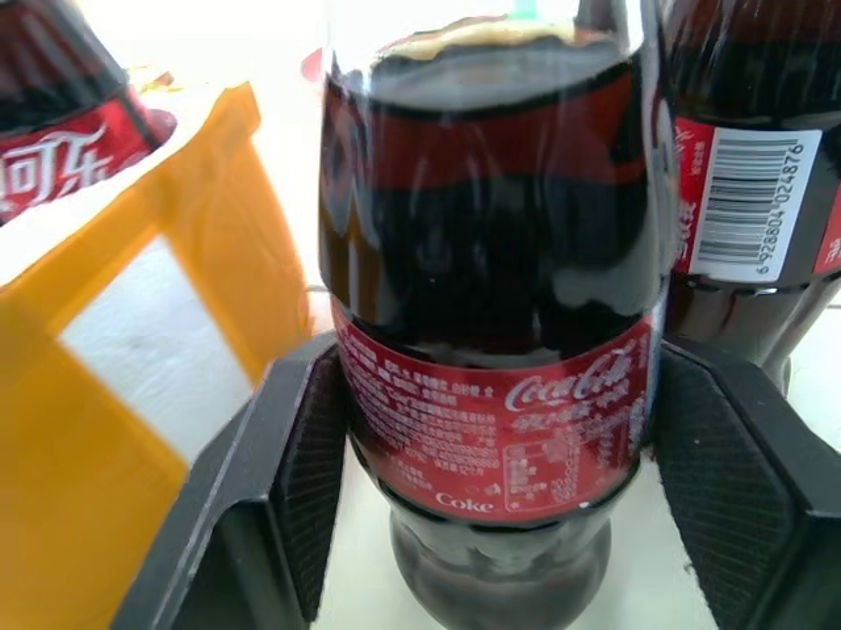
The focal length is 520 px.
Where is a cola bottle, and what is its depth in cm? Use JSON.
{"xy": [489, 324], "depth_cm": 6.0}
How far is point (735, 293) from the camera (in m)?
0.114
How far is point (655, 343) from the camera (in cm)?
7.2
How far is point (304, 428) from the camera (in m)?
0.066
